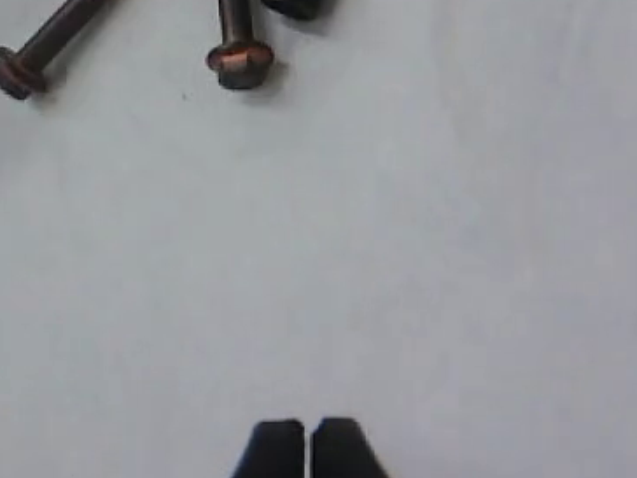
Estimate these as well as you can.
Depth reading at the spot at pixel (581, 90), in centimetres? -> 20.9 centimetres
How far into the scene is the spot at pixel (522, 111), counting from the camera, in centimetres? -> 21.4 centimetres
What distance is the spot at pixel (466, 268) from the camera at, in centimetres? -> 21.7 centimetres
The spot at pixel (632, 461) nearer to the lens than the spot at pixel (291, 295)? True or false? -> True
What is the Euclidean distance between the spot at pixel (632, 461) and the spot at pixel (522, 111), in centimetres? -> 8.7 centimetres
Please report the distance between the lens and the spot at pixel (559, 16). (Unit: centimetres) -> 21.1 centimetres
